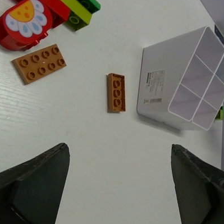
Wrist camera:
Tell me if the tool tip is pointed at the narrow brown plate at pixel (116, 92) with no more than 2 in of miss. No
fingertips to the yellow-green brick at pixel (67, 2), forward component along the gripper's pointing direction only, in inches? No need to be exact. 9 in
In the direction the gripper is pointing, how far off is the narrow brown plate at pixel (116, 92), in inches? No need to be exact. 8 in
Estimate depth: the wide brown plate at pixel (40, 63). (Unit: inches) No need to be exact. 11 in
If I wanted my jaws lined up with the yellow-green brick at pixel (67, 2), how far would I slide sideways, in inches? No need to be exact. 3 in left
